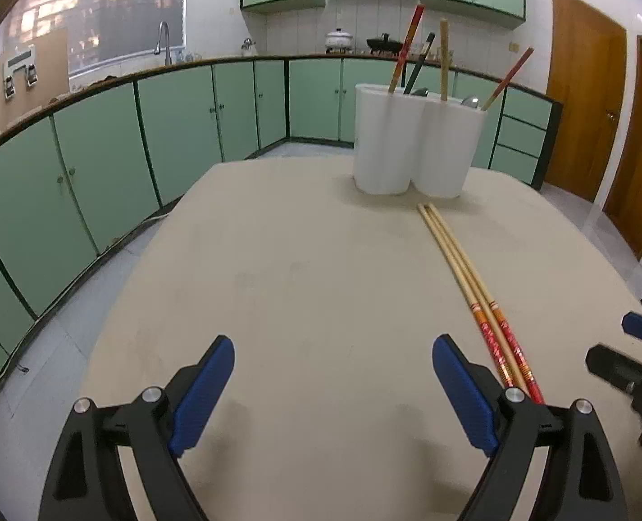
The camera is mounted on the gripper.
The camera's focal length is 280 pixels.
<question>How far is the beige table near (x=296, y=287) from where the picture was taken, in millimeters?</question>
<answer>202 mm</answer>
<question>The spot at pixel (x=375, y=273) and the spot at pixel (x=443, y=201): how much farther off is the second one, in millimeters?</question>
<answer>98 mm</answer>
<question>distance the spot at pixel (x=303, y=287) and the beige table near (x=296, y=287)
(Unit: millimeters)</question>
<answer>5 mm</answer>
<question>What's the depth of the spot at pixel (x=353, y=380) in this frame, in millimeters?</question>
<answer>144 mm</answer>
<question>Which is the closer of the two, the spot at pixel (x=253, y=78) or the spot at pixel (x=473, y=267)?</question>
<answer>the spot at pixel (x=473, y=267)</answer>
